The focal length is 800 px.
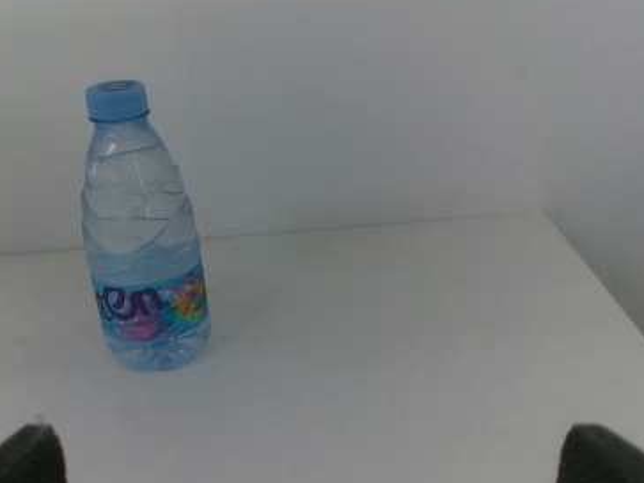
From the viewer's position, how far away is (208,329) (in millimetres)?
493

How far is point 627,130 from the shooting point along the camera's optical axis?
64.0cm

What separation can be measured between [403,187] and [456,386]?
0.23 meters

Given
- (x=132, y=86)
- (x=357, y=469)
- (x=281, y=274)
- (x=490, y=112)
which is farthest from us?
(x=490, y=112)

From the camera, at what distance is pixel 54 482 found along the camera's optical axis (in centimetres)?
10.8

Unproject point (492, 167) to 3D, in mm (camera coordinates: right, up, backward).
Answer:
(134, 58, -647)

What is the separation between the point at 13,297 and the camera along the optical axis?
0.56 m

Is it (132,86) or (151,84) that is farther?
(151,84)

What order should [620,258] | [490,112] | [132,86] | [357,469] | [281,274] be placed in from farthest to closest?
[620,258] → [490,112] → [281,274] → [132,86] → [357,469]

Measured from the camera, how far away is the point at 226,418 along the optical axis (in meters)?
0.43

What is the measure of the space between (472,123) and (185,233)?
273mm

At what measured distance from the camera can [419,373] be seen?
46.8 centimetres

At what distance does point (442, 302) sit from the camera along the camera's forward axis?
0.54 m

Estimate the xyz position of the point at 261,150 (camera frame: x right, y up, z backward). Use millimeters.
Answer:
(-47, 71, -626)

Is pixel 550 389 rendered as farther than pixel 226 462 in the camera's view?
Yes

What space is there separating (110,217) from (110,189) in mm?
16

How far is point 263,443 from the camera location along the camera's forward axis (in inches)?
16.20

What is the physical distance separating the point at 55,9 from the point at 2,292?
20.5cm

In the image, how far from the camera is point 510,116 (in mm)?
629

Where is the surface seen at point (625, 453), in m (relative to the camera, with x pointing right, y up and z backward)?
(0.039, -0.027, -0.106)

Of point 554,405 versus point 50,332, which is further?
point 50,332

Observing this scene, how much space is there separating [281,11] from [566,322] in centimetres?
28.9

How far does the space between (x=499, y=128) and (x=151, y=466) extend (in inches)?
15.00
